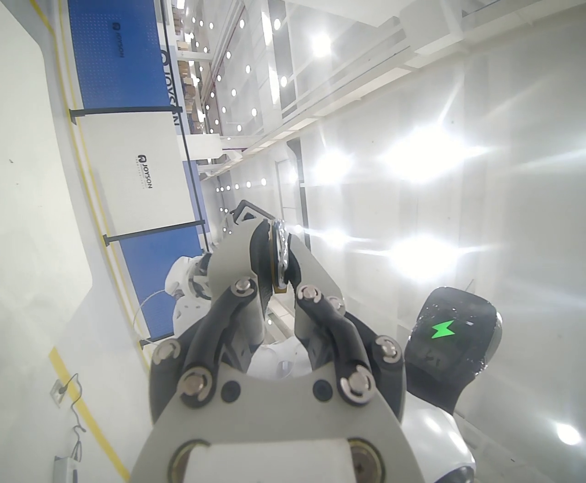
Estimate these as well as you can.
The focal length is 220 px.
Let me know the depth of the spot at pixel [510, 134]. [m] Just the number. 2.818
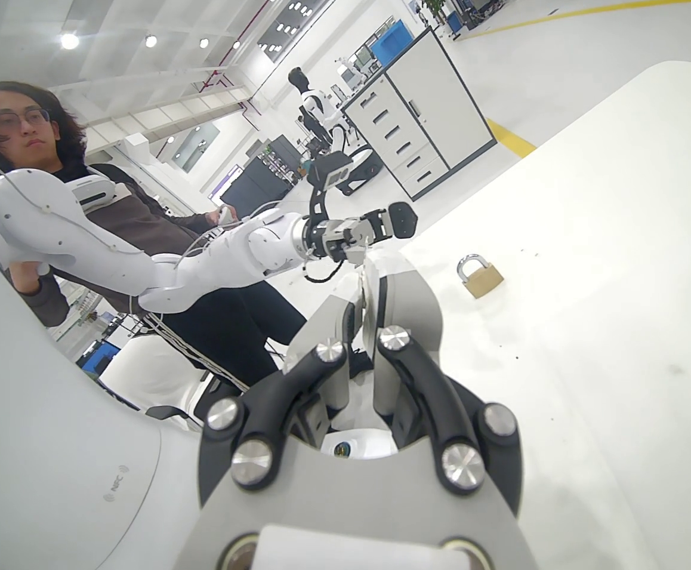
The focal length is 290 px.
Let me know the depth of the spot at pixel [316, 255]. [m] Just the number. 0.438
